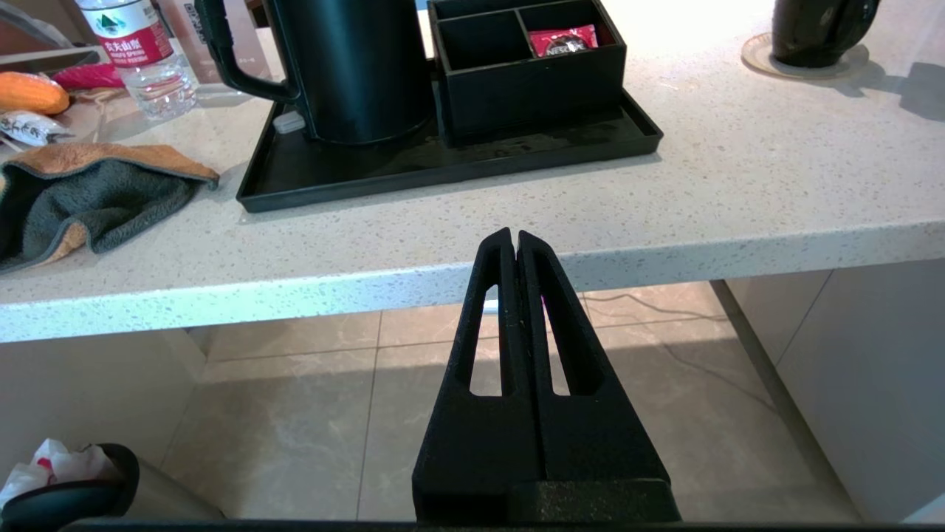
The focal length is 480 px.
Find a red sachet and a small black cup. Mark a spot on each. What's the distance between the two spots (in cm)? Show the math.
Red sachet: at (552, 41), depth ~ 47.6 cm
Small black cup: at (818, 26), depth ~ 46.4 cm
Gap across the image ~ 25.8 cm
Depth gap = 47.6 - 46.4 = 1.2 cm
Total distance = sqrt(gap across the image**2 + depth gap**2) = sqrt(25.8**2 + 1.2**2) = 25.8 cm
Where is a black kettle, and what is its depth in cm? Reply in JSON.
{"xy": [349, 41], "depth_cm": 39.9}
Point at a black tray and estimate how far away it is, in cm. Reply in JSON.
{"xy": [303, 172], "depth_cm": 43.4}
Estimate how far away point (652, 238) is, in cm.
33.7
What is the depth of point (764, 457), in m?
1.06
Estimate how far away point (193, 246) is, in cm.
37.3
